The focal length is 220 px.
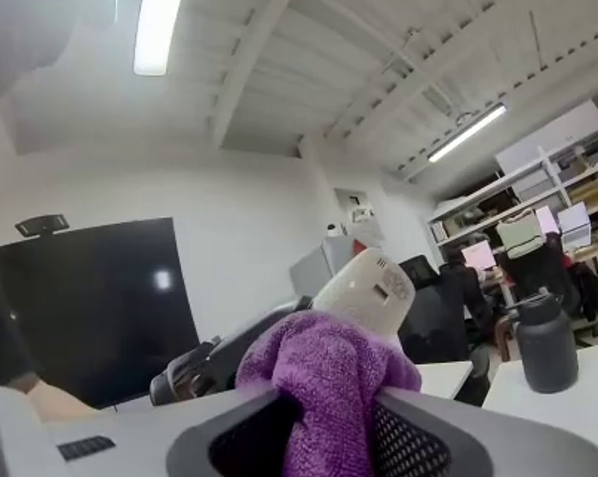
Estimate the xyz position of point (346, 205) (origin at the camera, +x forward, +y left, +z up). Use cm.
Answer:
(215.6, -45.6, 33.2)

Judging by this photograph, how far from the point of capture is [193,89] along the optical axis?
1.569m

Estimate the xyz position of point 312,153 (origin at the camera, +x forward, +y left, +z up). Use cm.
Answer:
(229.7, -12.4, 89.1)

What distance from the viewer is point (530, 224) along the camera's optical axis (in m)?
1.060

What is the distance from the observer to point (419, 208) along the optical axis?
3377mm

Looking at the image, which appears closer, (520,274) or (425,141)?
(520,274)

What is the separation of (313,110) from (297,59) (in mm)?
590

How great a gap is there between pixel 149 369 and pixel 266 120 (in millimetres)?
2148

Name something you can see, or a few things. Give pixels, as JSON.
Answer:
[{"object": "remote", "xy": [368, 292]}, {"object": "cloth", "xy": [324, 403]}]

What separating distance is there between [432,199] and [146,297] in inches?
175.95

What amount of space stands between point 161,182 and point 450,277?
1.980 meters

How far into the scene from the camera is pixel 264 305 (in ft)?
5.042

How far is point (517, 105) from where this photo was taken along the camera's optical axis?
215.5 centimetres

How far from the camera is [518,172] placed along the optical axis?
6.675 feet

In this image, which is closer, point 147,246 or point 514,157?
point 147,246

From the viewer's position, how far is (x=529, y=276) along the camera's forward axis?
113.7 cm

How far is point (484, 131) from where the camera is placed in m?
2.665

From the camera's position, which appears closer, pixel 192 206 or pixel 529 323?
pixel 529 323
